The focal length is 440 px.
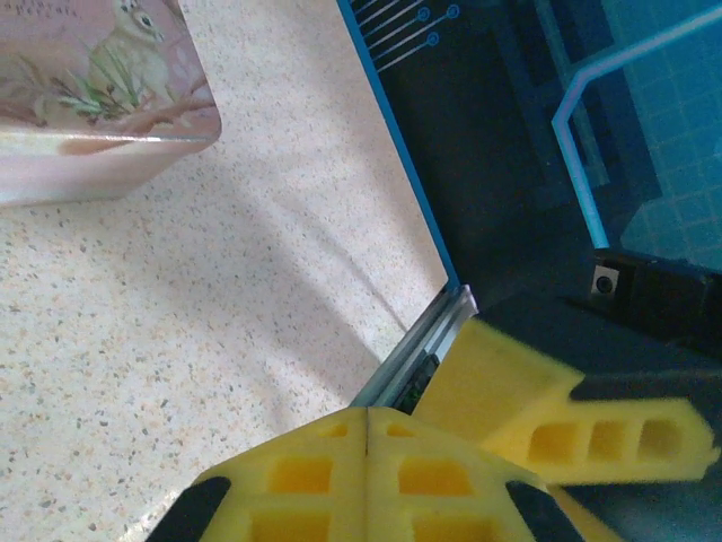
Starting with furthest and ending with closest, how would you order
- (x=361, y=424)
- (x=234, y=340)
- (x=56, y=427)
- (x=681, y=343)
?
(x=234, y=340)
(x=56, y=427)
(x=681, y=343)
(x=361, y=424)

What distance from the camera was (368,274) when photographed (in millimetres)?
474

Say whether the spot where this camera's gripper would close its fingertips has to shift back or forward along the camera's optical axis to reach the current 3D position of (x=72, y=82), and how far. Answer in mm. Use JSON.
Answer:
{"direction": "forward", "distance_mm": 72}

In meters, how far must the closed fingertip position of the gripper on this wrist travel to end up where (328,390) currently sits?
0.287

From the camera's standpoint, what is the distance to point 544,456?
9.4 cm

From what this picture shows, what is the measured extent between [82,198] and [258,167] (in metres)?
0.158

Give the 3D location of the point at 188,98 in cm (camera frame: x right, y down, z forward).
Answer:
(-8.4, -8.3, 21.2)

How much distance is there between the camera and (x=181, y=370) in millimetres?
264

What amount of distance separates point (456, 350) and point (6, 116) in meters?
0.161

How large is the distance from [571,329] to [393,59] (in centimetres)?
65.1

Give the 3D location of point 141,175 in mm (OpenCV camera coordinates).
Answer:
(-118, -51, 234)

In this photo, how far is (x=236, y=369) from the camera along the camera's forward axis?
29.8 centimetres

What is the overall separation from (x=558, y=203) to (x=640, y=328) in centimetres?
54.1

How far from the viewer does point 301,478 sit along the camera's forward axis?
7.1 cm

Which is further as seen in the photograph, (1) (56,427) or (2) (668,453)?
(1) (56,427)

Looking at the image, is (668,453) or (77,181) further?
(77,181)

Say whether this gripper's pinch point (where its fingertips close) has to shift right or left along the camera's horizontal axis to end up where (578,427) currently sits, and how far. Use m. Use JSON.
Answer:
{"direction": "right", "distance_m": 0.044}

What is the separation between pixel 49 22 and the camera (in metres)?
0.165

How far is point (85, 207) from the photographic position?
0.243 metres

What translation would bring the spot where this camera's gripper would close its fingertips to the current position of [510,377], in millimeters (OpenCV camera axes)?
(31, -11, 1)

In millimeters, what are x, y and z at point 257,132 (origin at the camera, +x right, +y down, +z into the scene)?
(-91, -121, 386)

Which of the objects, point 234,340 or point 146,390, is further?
point 234,340

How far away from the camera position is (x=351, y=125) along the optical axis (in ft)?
1.766

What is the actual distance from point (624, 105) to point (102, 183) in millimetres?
598

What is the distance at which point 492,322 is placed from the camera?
0.363ft

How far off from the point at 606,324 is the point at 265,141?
34.2cm

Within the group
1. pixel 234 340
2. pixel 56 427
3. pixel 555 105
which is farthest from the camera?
pixel 555 105
